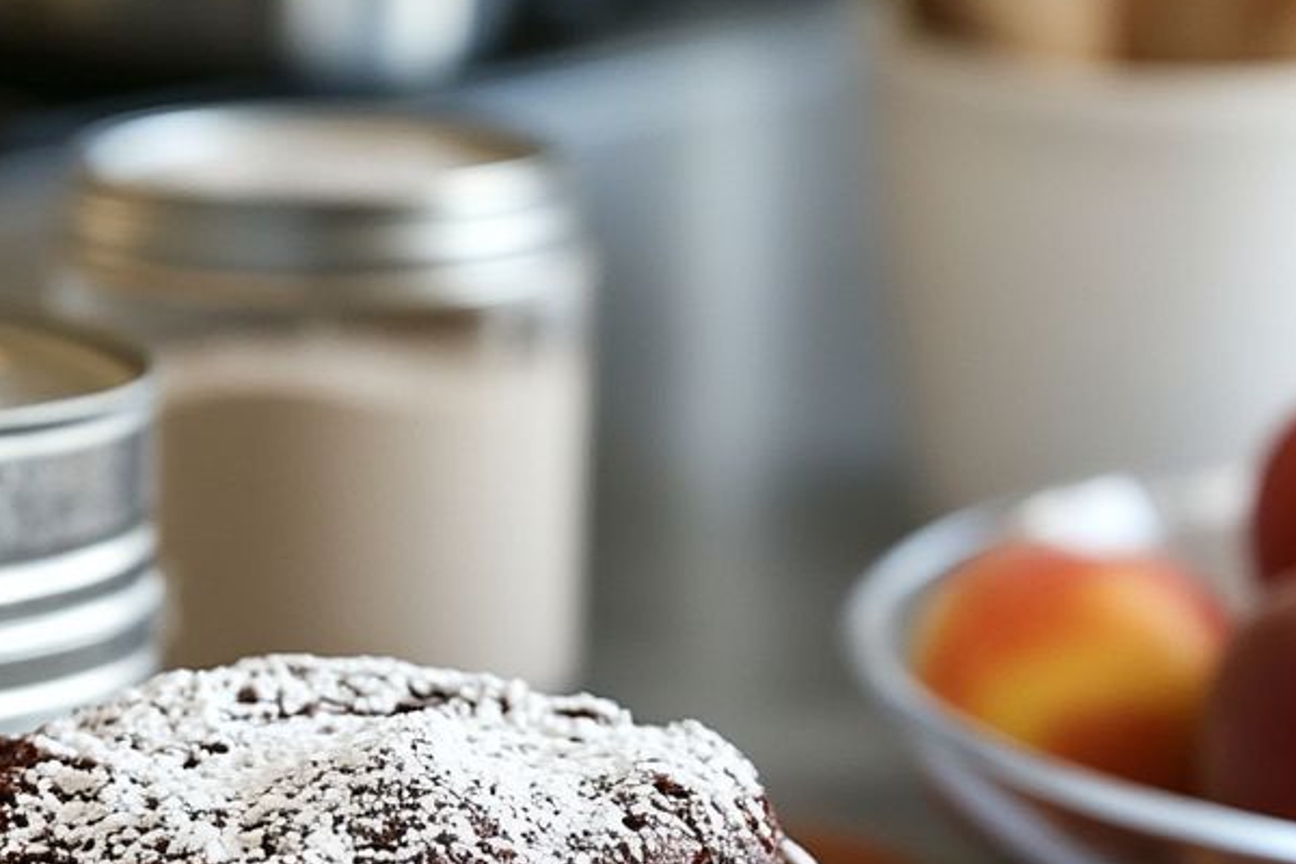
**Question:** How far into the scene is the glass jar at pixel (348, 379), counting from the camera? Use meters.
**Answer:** 0.728 m or so.

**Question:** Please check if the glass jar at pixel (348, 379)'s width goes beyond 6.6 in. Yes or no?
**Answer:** no

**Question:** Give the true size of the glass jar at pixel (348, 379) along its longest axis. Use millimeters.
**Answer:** About 103 mm.

